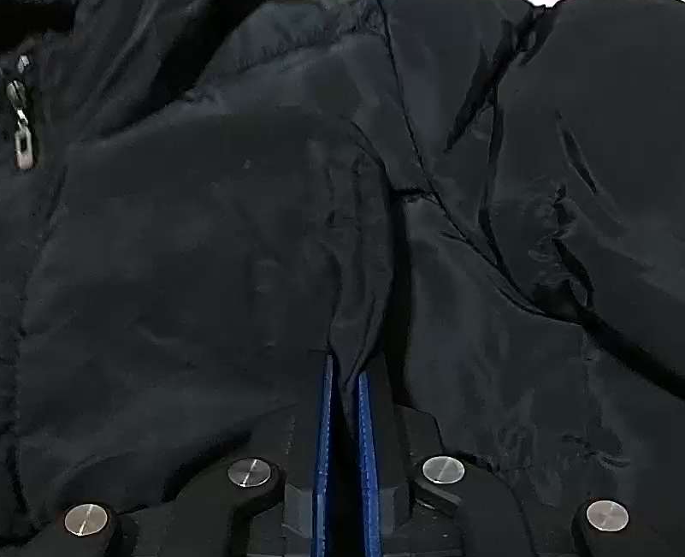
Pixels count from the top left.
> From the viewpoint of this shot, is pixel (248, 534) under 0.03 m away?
no
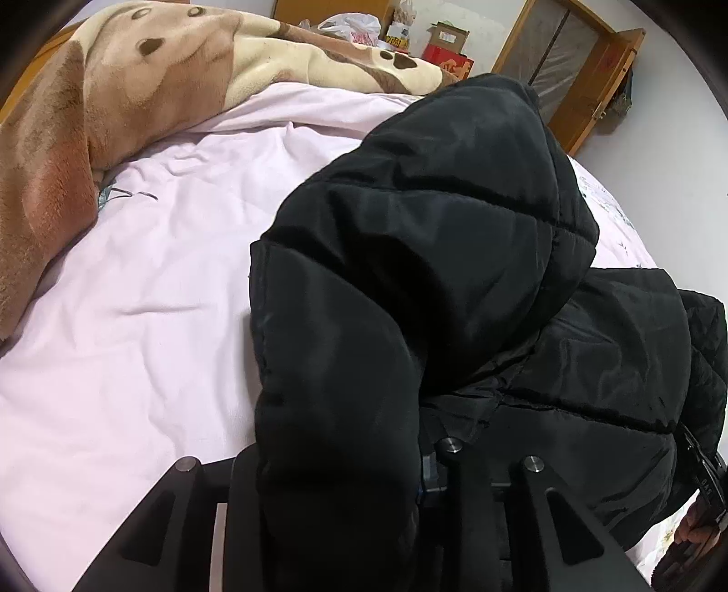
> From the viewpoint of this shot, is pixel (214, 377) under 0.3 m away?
yes
